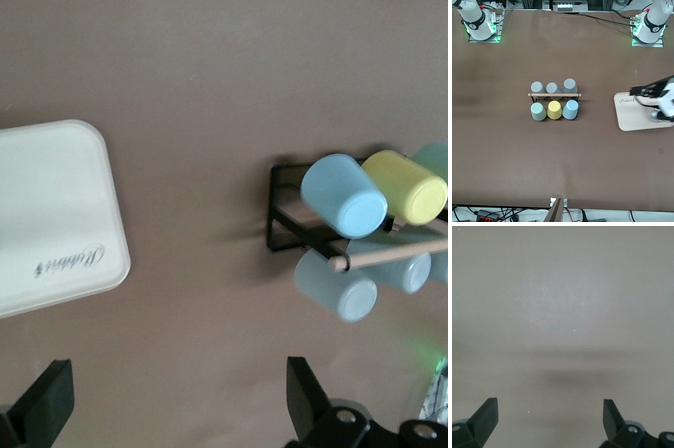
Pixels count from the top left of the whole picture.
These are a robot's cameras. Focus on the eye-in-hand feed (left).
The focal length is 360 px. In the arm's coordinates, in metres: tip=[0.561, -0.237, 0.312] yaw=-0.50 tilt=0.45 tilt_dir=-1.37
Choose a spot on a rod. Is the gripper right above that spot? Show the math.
Rod: at (412, 250)
Going straight down, the gripper lands at: (116, 176)
Offset right in the image ~ 0.296 m
Offset up in the image ~ -0.066 m
Image right, in the arm's axes = (cos(yaw), sin(yaw)) = (cos(-0.50), sin(-0.50)) = (0.878, -0.479)
Image up, in the arm's axes = (-sin(yaw), cos(yaw)) = (0.479, 0.878)
Move = offset right * image right + offset up * image up = 0.296 * (0.878, -0.479) + (-0.066) * (0.479, 0.878) = (0.228, -0.200) m
Target = tip + move = (0.561, -0.237) + (0.228, -0.200) = (0.789, -0.437) m
Length of the move = sqrt(0.228**2 + (-0.200)**2) = 0.303 m
Lined up (within 0.02 m)? 0.303 >= 0.02, so no
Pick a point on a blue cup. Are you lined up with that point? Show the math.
Blue cup: at (342, 194)
Going straight down, the gripper lands at: (116, 176)
Offset right in the image ~ 0.221 m
Offset up in the image ~ -0.004 m
Image right, in the arm's axes = (cos(yaw), sin(yaw)) = (cos(-0.50), sin(-0.50)) = (0.878, -0.479)
Image up, in the arm's axes = (-sin(yaw), cos(yaw)) = (0.479, 0.878)
Move = offset right * image right + offset up * image up = 0.221 * (0.878, -0.479) + (-0.004) * (0.479, 0.878) = (0.192, -0.109) m
Target = tip + move = (0.561, -0.237) + (0.192, -0.109) = (0.753, -0.346) m
Length of the move = sqrt(0.192**2 + (-0.109)**2) = 0.221 m
Lined up (within 0.02 m)? 0.221 >= 0.02, so no
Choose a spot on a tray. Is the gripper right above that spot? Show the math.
Tray: at (15, 219)
Going straight down, the gripper lands at: (116, 176)
Offset right in the image ~ -0.123 m
Offset up in the image ~ -0.038 m
Image right, in the arm's axes = (cos(yaw), sin(yaw)) = (cos(-0.50), sin(-0.50)) = (0.878, -0.479)
Image up, in the arm's axes = (-sin(yaw), cos(yaw)) = (0.479, 0.878)
Move = offset right * image right + offset up * image up = -0.123 * (0.878, -0.479) + (-0.038) * (0.479, 0.878) = (-0.126, 0.026) m
Target = tip + move = (0.561, -0.237) + (-0.126, 0.026) = (0.435, -0.211) m
Length of the move = sqrt((-0.126)**2 + 0.026**2) = 0.129 m
Lined up (within 0.02 m)? 0.129 >= 0.02, so no
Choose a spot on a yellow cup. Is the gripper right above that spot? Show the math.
Yellow cup: at (407, 185)
Going straight down, the gripper lands at: (116, 176)
Offset right in the image ~ 0.304 m
Offset up in the image ~ -0.002 m
Image right, in the arm's axes = (cos(yaw), sin(yaw)) = (cos(-0.50), sin(-0.50)) = (0.878, -0.479)
Image up, in the arm's axes = (-sin(yaw), cos(yaw)) = (0.479, 0.878)
Move = offset right * image right + offset up * image up = 0.304 * (0.878, -0.479) + (-0.002) * (0.479, 0.878) = (0.266, -0.147) m
Target = tip + move = (0.561, -0.237) + (0.266, -0.147) = (0.827, -0.384) m
Length of the move = sqrt(0.266**2 + (-0.147)**2) = 0.304 m
Lined up (within 0.02 m)? 0.304 >= 0.02, so no
